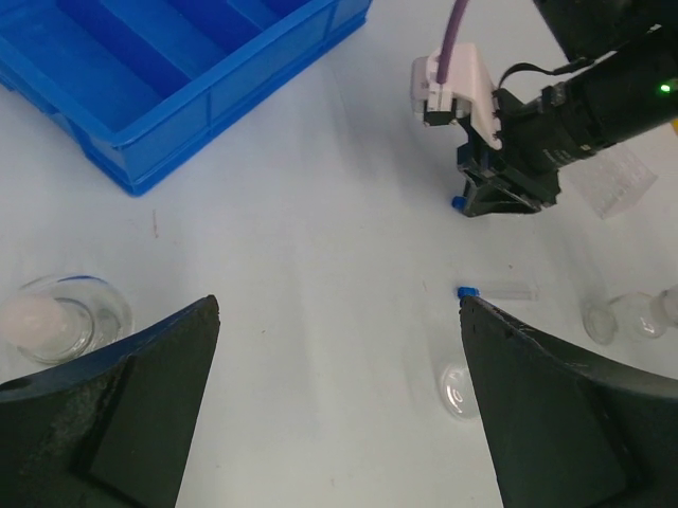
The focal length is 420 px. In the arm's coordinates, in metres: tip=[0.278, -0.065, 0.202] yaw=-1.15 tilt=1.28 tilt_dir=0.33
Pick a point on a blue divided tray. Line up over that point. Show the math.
Blue divided tray: pixel (142, 78)
Spot straight below the gripper: (273, 370)
Gap right in the image ≈ -0.131 m
Gap up in the image ≈ 0.244 m
Image right, in the arm's axes = (cos(yaw), sin(yaw)) = (cos(-1.15), sin(-1.15)) = (0.408, -0.913)
Image up, in the arm's axes = (-sin(yaw), cos(yaw)) = (0.913, 0.408)
Move = gap right * image right + gap up * image up = -0.131 * (0.408, -0.913) + 0.244 * (0.913, 0.408) = (0.169, 0.219) m
New position = tip + move = (0.278, -0.065) + (0.169, 0.219) = (0.447, 0.154) m
Length of the move = sqrt(0.169^2 + 0.219^2) = 0.277 m
Lined up already (within 0.02 m)? 0.277 >= 0.02, so no
